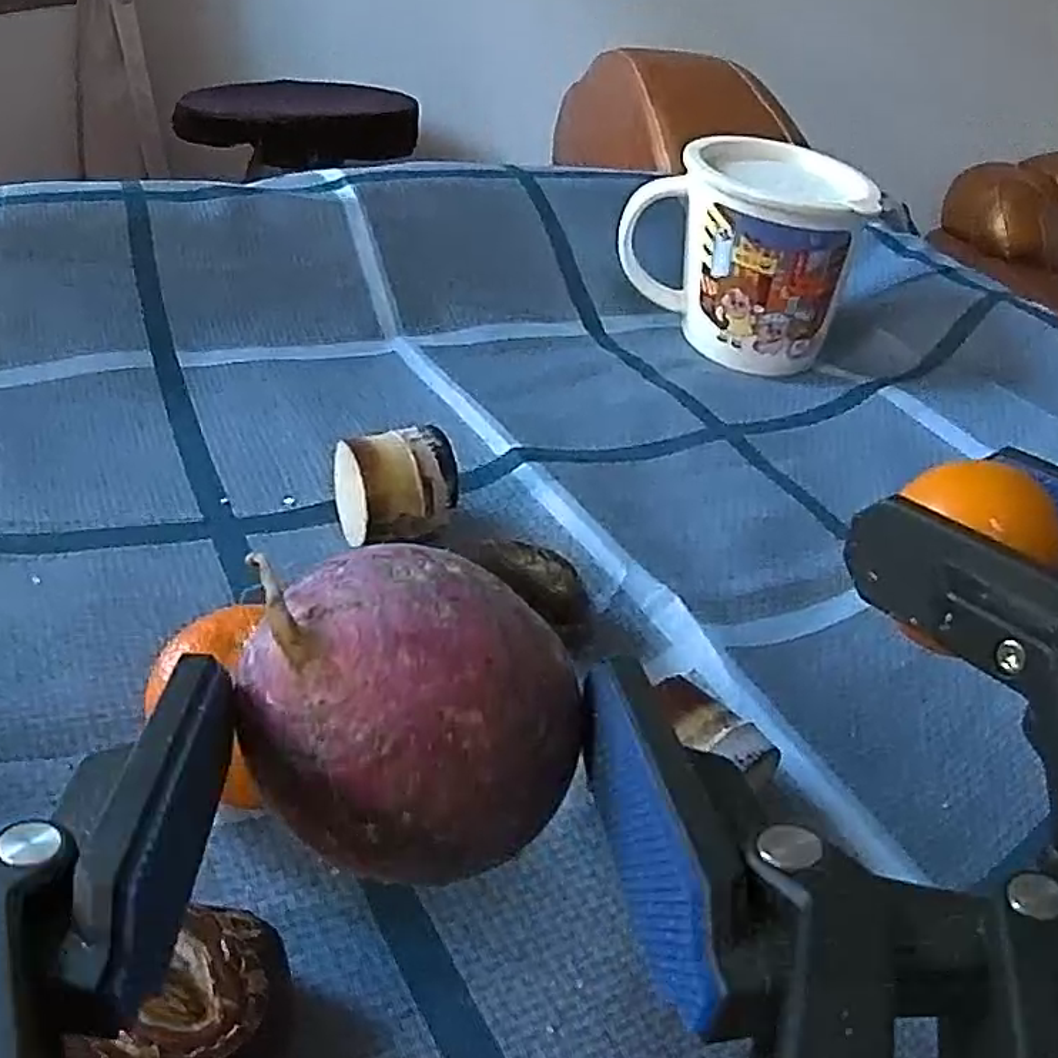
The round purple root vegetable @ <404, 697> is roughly 4 centimeters across.
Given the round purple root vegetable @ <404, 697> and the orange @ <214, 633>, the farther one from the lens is the orange.
